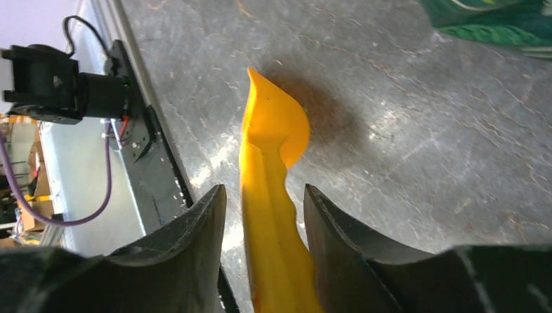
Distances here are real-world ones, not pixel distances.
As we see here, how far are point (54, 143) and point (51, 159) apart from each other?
0.06 metres

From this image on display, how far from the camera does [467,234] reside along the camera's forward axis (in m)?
0.18

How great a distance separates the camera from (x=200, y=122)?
1.138 feet

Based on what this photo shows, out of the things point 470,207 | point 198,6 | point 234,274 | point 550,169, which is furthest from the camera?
point 198,6

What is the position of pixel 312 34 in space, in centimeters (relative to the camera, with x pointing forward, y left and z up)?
(24.2, -2.9, 9.8)

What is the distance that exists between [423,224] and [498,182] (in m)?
0.05

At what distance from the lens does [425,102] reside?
0.621ft

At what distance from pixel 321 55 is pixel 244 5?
0.11m

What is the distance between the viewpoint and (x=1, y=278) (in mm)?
31

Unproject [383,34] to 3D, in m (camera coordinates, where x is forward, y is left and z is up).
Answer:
(0.205, -0.072, 0.082)

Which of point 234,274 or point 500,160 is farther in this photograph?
point 234,274

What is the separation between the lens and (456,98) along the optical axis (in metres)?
0.18

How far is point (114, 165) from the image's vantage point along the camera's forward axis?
1.680 ft

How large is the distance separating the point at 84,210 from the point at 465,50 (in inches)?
27.79

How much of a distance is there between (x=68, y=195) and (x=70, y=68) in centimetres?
44.8

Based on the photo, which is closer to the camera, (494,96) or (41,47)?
(494,96)

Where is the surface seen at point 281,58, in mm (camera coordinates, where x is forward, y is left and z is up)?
(264, -4, 86)

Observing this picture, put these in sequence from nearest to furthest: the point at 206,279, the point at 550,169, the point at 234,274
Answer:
the point at 206,279
the point at 550,169
the point at 234,274

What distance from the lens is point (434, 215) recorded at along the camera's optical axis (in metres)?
0.19

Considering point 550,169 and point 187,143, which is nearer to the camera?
point 550,169

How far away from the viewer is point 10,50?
32.7cm

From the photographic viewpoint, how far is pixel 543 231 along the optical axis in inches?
6.11

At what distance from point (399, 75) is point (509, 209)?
3.90 inches
